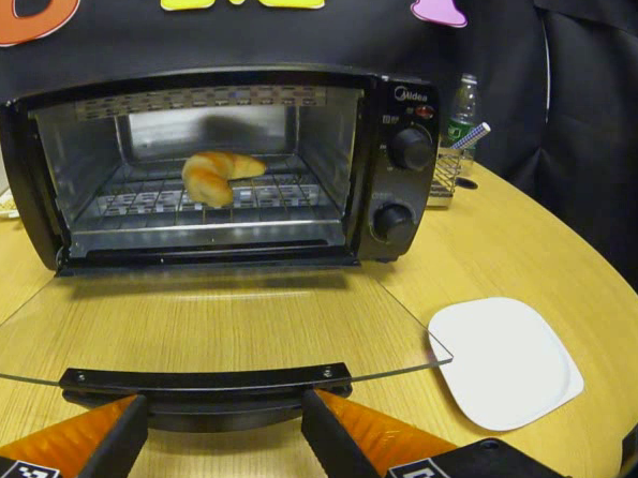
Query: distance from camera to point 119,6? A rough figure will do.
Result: 43 cm
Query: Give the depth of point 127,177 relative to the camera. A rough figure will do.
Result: 35 cm
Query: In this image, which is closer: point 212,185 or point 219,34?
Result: Point 212,185
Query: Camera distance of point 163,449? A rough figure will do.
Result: 14 cm
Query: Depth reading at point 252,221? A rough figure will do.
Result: 29 cm
